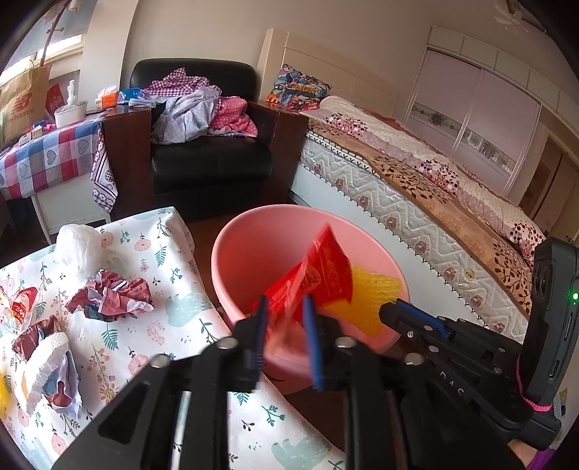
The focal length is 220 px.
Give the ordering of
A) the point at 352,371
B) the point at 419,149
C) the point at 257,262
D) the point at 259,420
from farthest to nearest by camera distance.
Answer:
the point at 419,149, the point at 257,262, the point at 259,420, the point at 352,371

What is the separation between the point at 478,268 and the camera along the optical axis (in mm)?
556

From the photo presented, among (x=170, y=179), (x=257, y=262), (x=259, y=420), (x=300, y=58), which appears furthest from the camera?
(x=300, y=58)

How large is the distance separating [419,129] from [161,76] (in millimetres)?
3019

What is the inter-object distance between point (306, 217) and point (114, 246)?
26.6cm

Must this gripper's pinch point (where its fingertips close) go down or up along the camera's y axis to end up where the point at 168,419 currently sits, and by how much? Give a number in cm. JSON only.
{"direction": "down", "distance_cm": 2.0}

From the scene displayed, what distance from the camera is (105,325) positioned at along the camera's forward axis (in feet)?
0.494

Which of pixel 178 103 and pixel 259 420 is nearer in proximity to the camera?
pixel 259 420

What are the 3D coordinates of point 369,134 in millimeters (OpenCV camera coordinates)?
(432, -592, 1024)

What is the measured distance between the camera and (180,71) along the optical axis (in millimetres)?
837

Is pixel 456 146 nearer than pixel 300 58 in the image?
No

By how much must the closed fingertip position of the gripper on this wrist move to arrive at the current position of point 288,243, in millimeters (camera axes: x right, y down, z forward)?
(2, -38, 195)

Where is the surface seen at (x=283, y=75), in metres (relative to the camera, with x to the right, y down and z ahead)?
(-0.028, -1.158, 1.193)

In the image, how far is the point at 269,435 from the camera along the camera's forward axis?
0.405 feet

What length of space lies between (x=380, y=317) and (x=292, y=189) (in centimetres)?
115.0

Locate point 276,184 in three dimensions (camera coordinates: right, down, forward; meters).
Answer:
(-0.061, -0.322, 1.141)

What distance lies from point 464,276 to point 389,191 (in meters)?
0.436

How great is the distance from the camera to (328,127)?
3.585 feet

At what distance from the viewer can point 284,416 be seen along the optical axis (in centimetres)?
13.5

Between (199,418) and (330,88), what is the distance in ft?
5.797

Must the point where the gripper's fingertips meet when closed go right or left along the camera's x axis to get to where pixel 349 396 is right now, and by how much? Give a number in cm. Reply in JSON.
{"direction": "right", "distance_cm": 1.9}

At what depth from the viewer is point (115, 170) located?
602 mm

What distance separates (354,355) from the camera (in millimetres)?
71

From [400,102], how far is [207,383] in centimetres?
320.6

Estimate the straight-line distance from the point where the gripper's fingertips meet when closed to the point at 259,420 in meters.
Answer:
0.103

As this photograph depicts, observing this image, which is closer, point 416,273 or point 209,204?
point 416,273

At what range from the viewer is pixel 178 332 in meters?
0.175
